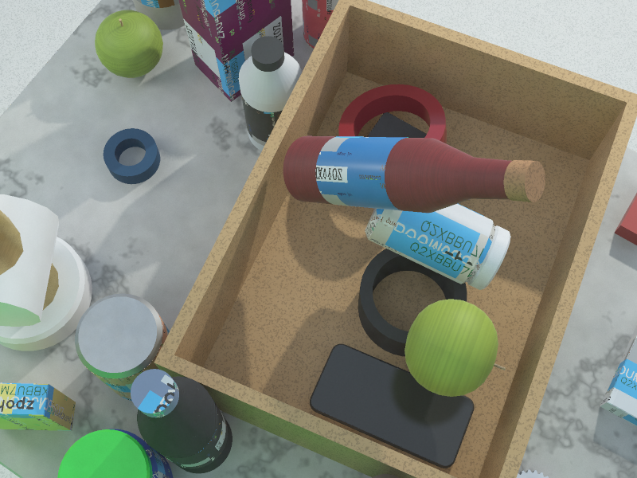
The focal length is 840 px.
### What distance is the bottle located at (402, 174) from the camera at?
Estimated at 25.8 in.

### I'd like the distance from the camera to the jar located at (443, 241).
It's about 28.7 in away.

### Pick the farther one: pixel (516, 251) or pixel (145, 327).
Pixel (516, 251), I'd say.

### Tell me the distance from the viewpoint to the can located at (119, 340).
The depth is 27.6 in.

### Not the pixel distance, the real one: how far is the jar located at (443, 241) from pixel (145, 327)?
Roughly 10.5 in in a straight line.

